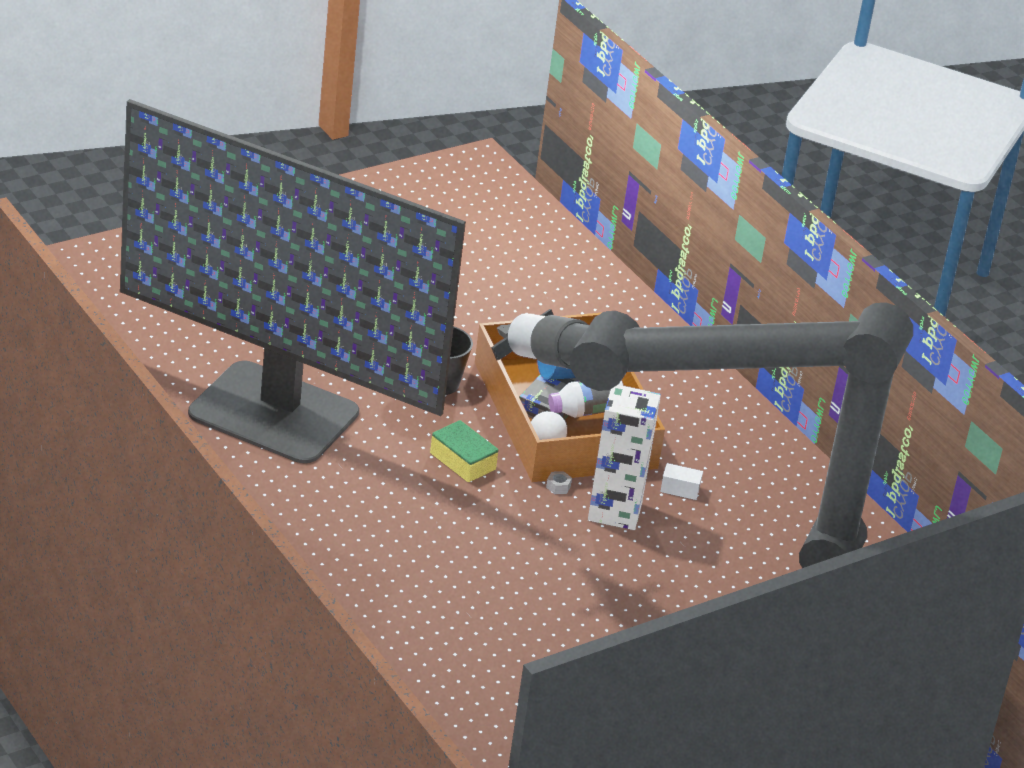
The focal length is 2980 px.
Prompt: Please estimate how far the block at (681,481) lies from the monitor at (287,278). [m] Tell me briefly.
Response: Straight line: 0.65 m.

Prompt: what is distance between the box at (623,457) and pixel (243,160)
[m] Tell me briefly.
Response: Approximately 0.69 m.

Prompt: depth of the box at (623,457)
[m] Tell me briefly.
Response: About 4.27 m.

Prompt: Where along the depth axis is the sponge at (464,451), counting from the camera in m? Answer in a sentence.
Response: The sponge at (464,451) sits about 4.38 m away.

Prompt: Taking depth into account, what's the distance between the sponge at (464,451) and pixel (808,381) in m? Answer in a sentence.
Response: They're about 0.65 m apart.

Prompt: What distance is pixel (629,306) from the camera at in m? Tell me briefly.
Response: Approximately 4.80 m.

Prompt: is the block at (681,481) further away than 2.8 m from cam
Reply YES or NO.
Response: YES

